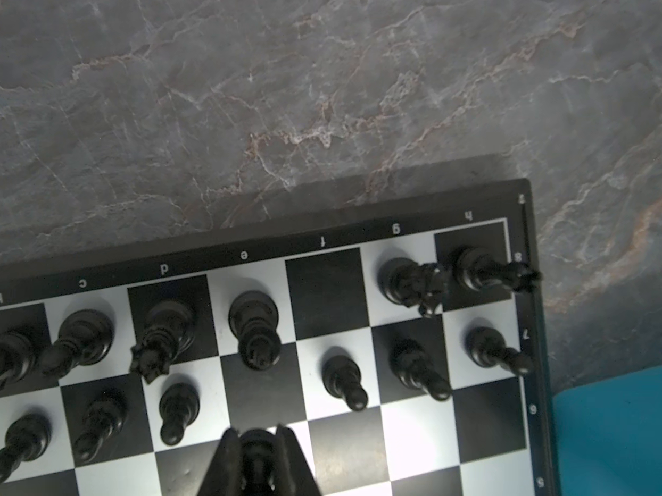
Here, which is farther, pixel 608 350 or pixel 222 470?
pixel 608 350

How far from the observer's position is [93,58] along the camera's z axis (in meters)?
0.132

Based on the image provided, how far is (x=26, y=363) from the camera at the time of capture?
0.114 meters

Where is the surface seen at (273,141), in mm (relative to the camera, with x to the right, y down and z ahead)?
(-26, -44, 156)

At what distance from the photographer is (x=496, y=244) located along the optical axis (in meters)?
0.168

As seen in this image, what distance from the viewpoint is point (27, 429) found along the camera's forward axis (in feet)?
0.379

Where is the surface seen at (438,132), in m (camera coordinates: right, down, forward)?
(0.047, -0.050, 0.176)

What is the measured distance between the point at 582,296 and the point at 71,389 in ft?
0.769

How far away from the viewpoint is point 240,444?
8.5 cm

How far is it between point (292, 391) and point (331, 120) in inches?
4.34

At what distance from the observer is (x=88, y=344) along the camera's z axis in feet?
0.369

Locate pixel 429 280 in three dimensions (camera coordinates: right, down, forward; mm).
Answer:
(31, 10, 131)

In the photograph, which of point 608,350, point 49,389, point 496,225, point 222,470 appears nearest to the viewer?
point 222,470

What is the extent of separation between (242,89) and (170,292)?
87 millimetres

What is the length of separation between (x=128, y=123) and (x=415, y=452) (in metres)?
0.180

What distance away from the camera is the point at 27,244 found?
0.129 meters

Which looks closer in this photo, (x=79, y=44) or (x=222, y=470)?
(x=222, y=470)

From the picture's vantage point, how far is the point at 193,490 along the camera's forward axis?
0.457 ft

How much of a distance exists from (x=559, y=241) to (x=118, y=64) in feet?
0.708

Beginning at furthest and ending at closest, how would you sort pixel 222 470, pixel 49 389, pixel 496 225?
pixel 496 225 → pixel 49 389 → pixel 222 470

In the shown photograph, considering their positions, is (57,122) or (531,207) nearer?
(57,122)

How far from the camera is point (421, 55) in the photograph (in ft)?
0.563

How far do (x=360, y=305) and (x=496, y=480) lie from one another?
0.097 metres
